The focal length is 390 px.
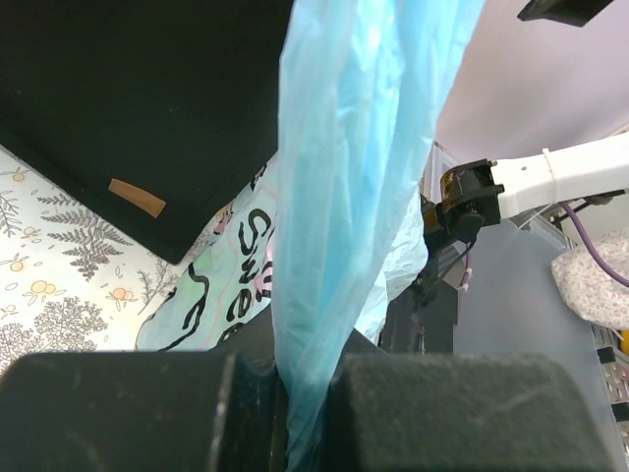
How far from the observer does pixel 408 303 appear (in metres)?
0.52

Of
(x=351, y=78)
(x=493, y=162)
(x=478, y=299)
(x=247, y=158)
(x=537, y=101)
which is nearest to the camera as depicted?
(x=351, y=78)

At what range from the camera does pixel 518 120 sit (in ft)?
2.37

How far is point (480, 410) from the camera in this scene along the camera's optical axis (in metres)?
0.03

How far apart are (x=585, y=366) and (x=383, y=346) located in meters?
0.48

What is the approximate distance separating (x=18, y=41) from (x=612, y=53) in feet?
2.58

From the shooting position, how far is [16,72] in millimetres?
297

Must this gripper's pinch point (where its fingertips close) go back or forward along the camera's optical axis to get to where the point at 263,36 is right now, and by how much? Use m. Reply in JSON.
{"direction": "forward", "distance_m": 0.065}

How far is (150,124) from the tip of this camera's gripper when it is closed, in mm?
207

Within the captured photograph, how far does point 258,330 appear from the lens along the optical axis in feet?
0.30

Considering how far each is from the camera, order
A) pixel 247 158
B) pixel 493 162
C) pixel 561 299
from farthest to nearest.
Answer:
pixel 561 299 → pixel 493 162 → pixel 247 158

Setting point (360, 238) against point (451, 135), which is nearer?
point (360, 238)

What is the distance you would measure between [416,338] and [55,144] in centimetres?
45.0

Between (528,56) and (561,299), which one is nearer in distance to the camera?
(528,56)

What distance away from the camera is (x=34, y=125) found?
0.33 metres

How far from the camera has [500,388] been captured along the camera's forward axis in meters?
0.03

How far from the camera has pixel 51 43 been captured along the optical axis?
0.879 ft

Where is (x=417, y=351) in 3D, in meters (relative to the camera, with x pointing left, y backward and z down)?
(-0.140, -0.487, 0.142)

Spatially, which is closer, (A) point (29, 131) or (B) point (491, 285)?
(A) point (29, 131)

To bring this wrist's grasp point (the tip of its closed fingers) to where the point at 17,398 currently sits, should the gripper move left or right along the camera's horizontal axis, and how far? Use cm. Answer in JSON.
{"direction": "left", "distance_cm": 2.2}

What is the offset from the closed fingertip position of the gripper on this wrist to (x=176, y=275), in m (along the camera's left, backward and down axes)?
(0.125, -0.224, 0.017)

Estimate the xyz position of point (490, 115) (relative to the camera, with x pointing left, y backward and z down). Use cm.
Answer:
(-35.0, -72.8, -23.6)

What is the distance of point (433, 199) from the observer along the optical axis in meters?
0.69

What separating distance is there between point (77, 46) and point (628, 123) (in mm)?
847

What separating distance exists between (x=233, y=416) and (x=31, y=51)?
1.143ft

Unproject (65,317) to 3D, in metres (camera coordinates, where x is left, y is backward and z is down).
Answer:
(0.195, -0.308, 0.063)

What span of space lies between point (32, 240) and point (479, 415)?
38.2 centimetres
